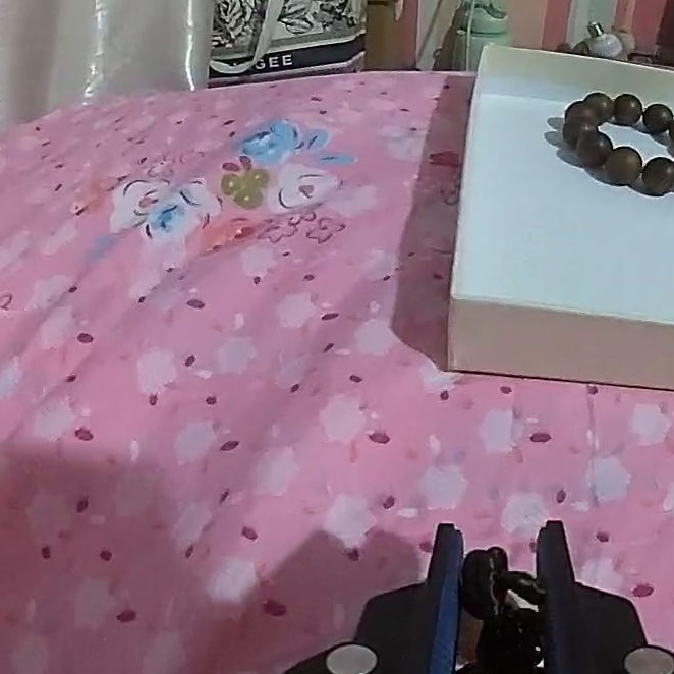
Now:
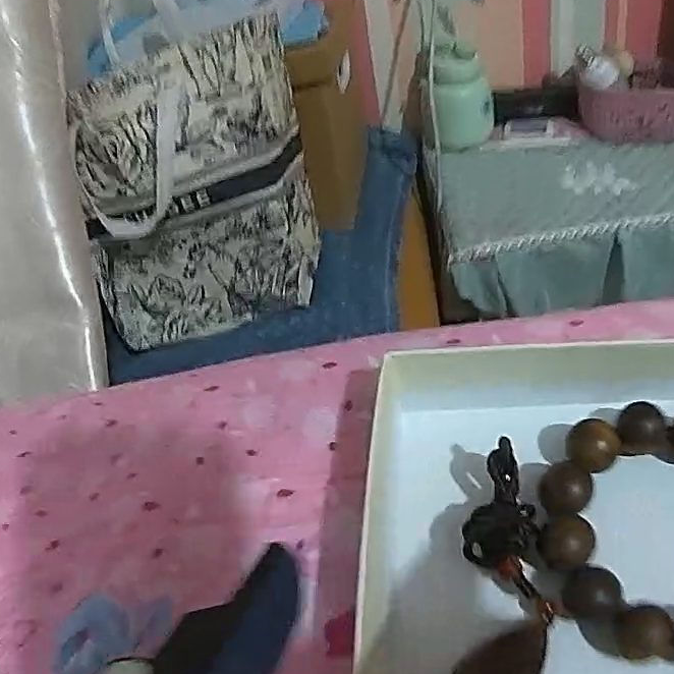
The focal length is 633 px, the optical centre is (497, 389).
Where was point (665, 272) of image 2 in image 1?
hidden
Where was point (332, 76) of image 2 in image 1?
[394, 3]
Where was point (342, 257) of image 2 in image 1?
hidden
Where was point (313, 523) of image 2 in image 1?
[423, 122]
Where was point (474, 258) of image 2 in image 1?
hidden
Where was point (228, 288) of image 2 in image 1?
hidden
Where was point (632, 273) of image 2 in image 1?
hidden
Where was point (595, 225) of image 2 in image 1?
hidden
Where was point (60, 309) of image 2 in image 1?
[175, 93]
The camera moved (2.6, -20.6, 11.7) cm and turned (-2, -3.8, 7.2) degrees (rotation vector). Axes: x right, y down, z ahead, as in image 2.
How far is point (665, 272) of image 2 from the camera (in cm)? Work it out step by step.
In image 1: hidden, so can't triangulate
Depth by eye ≈ 84.8 cm
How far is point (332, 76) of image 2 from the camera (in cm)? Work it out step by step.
In image 1: (394, 3)
Lens distortion: too large to triangulate
Depth by eye ≈ 68.3 cm
